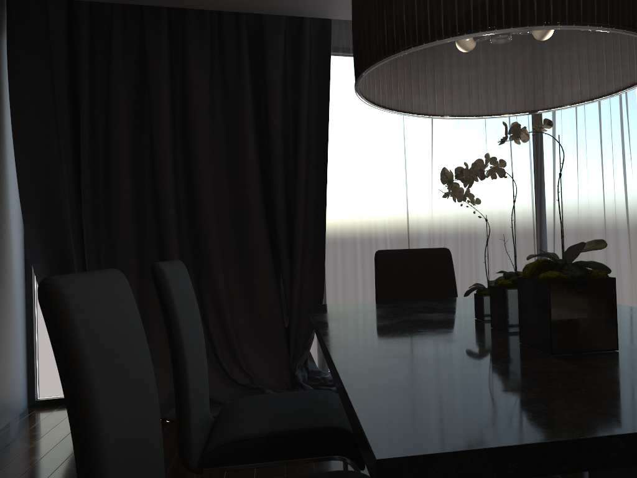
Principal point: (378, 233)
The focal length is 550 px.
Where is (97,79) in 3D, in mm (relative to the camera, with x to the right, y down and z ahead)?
(-1819, -995, 3548)

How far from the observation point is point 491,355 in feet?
3.67

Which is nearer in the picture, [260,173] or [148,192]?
[148,192]

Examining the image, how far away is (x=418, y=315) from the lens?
5.75 ft

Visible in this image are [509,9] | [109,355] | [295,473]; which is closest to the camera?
[109,355]

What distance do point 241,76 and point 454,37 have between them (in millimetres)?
2880

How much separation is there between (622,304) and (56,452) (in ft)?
14.1

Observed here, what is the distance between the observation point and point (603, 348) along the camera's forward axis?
1.12 meters

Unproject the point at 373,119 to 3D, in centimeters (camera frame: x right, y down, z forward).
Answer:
(-4, -87, 419)

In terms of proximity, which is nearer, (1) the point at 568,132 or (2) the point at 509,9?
(2) the point at 509,9

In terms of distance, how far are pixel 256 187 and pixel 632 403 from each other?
10.7 ft

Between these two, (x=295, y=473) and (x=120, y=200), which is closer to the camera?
(x=295, y=473)

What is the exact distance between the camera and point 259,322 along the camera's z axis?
3772mm

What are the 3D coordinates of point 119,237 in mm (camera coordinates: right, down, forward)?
(-1617, 24, 3418)

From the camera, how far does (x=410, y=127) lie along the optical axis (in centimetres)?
426

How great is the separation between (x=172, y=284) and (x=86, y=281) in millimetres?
622

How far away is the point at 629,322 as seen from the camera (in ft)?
4.89

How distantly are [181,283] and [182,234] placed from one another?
2.15m

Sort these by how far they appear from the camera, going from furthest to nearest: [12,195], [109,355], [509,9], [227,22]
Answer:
1. [227,22]
2. [12,195]
3. [509,9]
4. [109,355]

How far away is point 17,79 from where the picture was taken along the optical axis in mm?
3418

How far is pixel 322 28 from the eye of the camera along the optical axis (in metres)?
3.92

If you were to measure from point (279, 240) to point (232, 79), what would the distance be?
1140 mm

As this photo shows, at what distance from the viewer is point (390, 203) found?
13.8ft
